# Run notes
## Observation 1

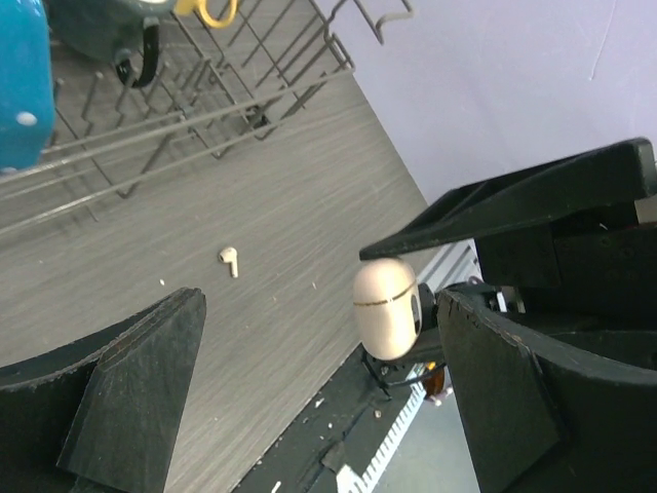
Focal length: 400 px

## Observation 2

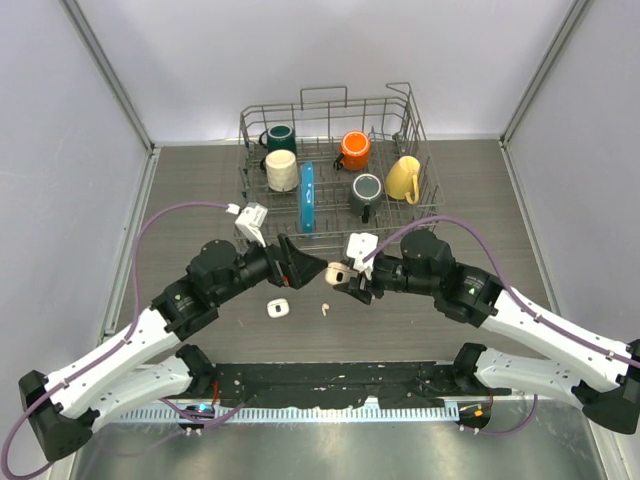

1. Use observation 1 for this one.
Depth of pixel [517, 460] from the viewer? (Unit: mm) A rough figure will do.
88
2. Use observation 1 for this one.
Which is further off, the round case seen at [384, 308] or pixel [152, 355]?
round case seen at [384, 308]
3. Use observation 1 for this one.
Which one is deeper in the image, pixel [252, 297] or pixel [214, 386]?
pixel [252, 297]
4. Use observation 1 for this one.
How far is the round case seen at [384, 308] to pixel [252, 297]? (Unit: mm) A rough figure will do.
284
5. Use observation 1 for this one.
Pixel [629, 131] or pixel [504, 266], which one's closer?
pixel [504, 266]
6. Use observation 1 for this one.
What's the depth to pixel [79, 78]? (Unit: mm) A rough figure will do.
375
